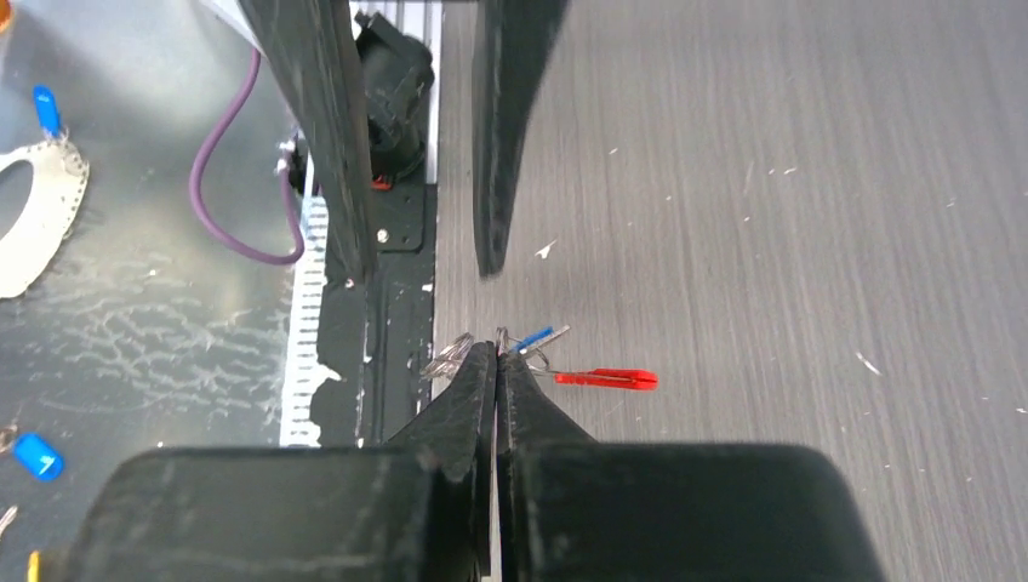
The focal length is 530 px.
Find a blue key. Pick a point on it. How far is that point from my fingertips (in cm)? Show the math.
Where the fingertips would meet: pixel (497, 361), depth ≈ 14.9 cm
Blue key: pixel (47, 114), depth ≈ 50.6 cm
Forward = object depth - fingertip depth = 50.6 - 14.9 = 35.7 cm
Right of the fingertips ≈ -44.6 cm
Down from the fingertips ≈ -19.6 cm
Straight-line distance = √(forward² + right² + down²) = √(35.7² + (-44.6)² + (-19.6)²) = 60.4 cm
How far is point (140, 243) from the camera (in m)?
0.489
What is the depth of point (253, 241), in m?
0.487
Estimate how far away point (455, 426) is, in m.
0.089
